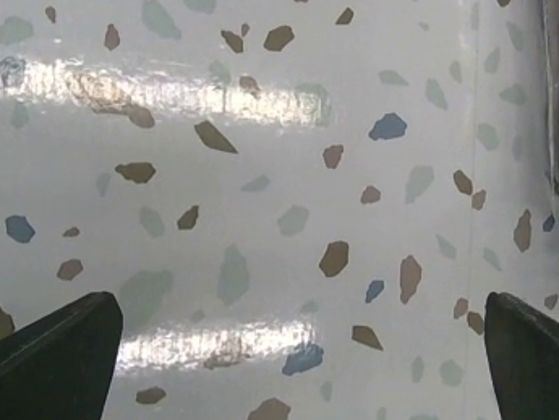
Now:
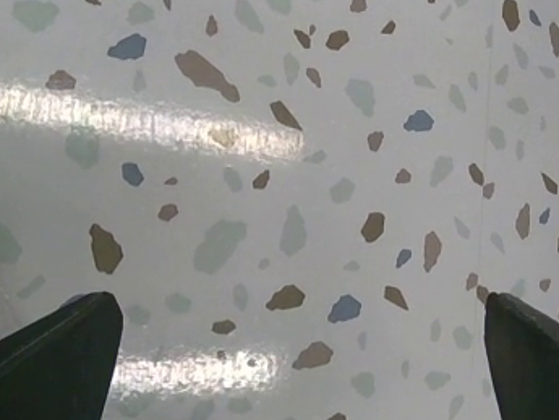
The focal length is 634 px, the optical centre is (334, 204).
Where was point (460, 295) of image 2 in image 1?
[447, 326]
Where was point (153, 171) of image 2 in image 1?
[46, 222]
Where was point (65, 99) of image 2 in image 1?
out of view
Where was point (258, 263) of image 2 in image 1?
[190, 317]
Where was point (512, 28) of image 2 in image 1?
[504, 2]
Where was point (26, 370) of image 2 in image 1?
on the gripper
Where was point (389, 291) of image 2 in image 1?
[358, 330]
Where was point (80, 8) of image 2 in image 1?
out of view
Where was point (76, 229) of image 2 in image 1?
out of view
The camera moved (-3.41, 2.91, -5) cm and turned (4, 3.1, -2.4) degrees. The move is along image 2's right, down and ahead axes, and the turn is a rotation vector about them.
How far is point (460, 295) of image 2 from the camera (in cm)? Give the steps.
Same point in image 1: (447, 326)
Lens distortion: small
With the camera's turn undone = (447, 326) rotated by (-4, -3.1, 2.4) degrees = (407, 375)
Parallax in y = 375 - 295 = 80 px
Pixels from centre = 375 - 204 = 171 px
Depth = (focal length × move down - pixels from centre × move ahead) / parallax = (634 × 2.91 - 171 × (-5)) / 80 = (1844.94 - (-855)) / 80 = 2699.94 / 80 = 33.7 cm
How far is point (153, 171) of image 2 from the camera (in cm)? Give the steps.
Same point in image 1: (46, 222)
Lens distortion: small
With the camera's turn undone = (46, 222) rotated by (-4, -3.1, 2.4) degrees = (1, 254)
Parallax in x = 1 - 153 = -152 px
Pixels from centre = 1 - 334 = -333 px
Depth = (focal length × move right - pixels from centre × move ahead) / parallax = (634 × (-3.41) - (-333) × (-5)) / (-152) = (-2161.94 - 1665) / (-152) = -3826.94 / (-152) = 25.2 cm
